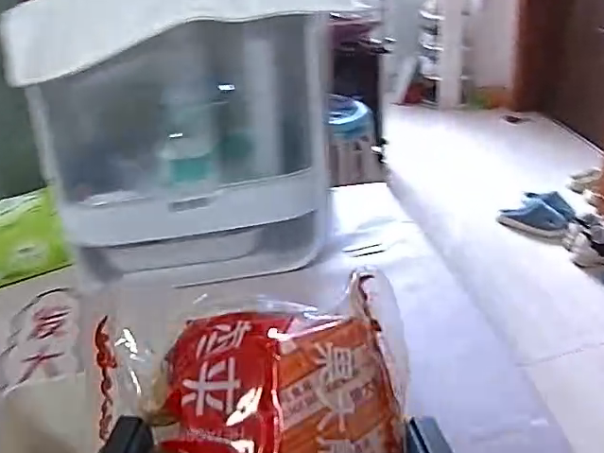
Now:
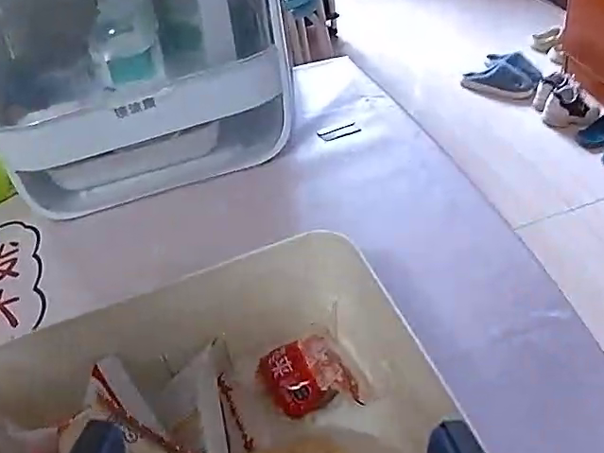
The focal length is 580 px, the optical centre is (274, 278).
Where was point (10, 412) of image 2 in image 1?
[42, 452]
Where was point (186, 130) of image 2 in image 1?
[230, 230]
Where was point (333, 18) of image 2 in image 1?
[381, 144]
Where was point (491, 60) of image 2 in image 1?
[529, 198]
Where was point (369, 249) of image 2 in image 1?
hidden
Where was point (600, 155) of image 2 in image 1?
out of view
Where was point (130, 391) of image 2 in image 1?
hidden
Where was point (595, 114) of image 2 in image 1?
out of view
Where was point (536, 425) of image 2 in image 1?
out of view
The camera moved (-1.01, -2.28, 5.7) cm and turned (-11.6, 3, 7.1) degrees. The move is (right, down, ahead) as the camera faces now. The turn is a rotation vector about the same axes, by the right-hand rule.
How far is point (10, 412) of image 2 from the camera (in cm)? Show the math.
Match in image 1: (42, 452)
Lens distortion: too large to triangulate
Estimated depth ≈ 31.6 cm
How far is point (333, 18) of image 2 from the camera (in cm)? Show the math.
Match in image 1: (381, 144)
Lens distortion: too large to triangulate
Estimated depth ≈ 229.5 cm
